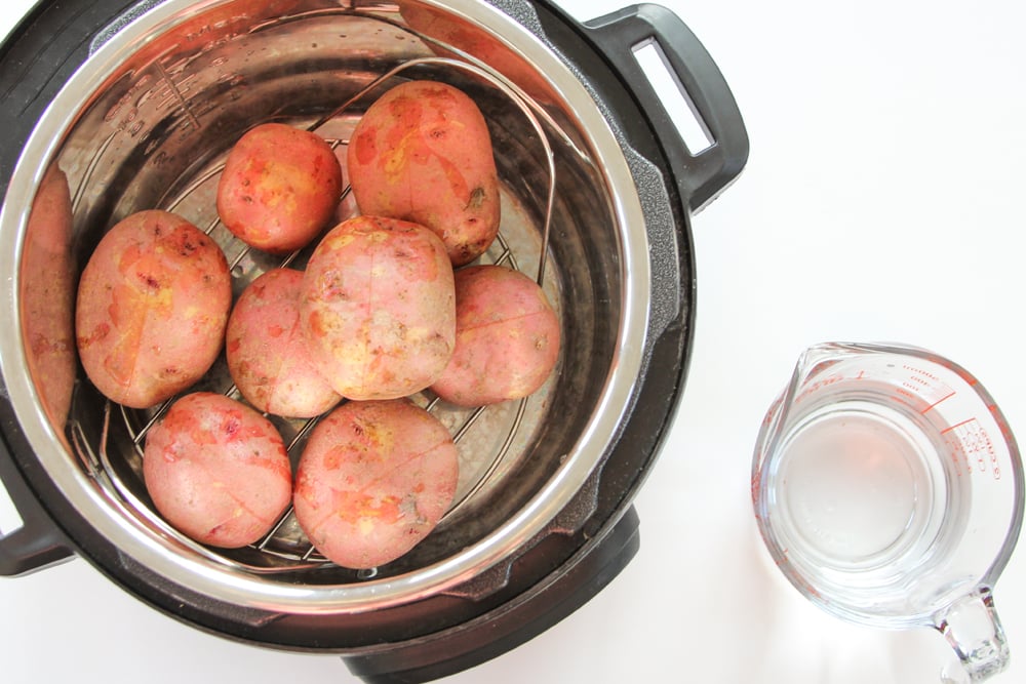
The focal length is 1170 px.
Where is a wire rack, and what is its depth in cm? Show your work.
Position in the image: (252, 264)
Edge pixels: (170, 538), (515, 87)
Size in the image = sqrt((515 - 170)**2 + (538 - 87)**2) = 568 px
Physical size ~ 21.2 cm
Distance from the camera = focal length * physical size / size in the image = 1170 * 21.2 / 568 = 43.7 cm
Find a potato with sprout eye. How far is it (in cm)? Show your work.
Position in the image: (151, 309)
Edge pixels: (128, 405), (173, 214)
Size in the image = sqrt((173 - 128)**2 + (405 - 214)**2) = 196 px
Physical size ~ 6.6 cm
Distance from the camera = focal length * physical size / size in the image = 1170 * 6.6 / 196 = 39.4 cm
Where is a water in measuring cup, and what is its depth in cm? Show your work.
Position in the image: (866, 507)
Edge pixels: (839, 396), (893, 617)
Size in the image = sqrt((893 - 839)**2 + (617 - 396)**2) = 228 px
Physical size ~ 8.9 cm
Distance from the camera = focal length * physical size / size in the image = 1170 * 8.9 / 228 = 45.7 cm
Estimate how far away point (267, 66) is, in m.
0.425
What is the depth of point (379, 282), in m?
0.365
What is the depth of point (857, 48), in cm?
49.1
